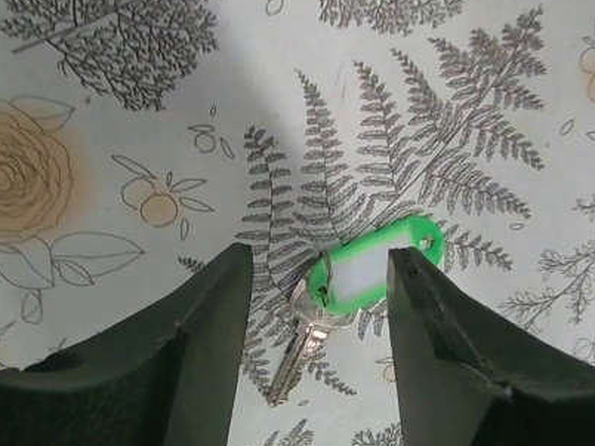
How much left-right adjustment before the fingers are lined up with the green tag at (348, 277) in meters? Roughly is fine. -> 0.01 metres right
